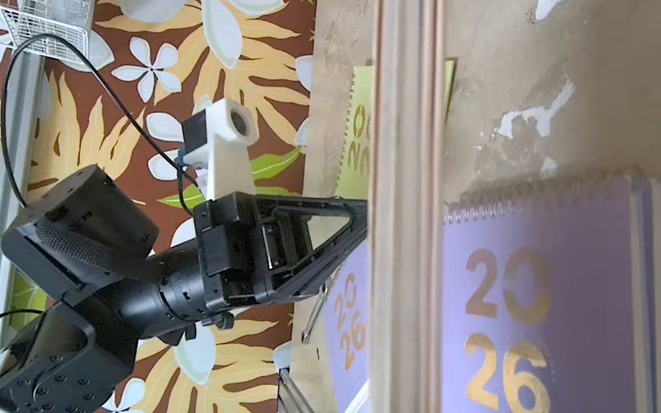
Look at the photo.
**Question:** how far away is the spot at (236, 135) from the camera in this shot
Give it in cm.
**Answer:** 34.3

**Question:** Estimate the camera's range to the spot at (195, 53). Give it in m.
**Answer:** 0.785

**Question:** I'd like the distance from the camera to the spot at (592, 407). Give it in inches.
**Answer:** 6.5

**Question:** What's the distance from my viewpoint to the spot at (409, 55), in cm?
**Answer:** 7.5

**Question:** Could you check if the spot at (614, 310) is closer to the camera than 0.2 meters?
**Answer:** Yes.

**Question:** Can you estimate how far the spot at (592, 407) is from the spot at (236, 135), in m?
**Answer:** 0.280

